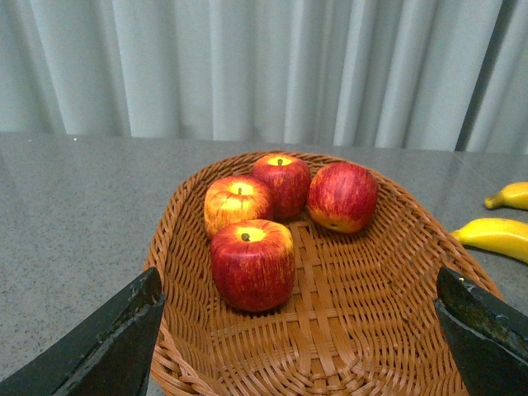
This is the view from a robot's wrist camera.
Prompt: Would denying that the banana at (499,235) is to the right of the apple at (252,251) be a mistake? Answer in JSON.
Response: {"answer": "yes"}

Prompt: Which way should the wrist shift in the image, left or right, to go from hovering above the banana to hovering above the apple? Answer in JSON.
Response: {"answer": "left"}

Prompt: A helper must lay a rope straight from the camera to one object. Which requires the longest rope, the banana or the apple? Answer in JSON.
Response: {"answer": "the banana"}

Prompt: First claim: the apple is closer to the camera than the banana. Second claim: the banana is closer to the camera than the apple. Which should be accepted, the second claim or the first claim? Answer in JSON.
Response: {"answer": "the first claim"}

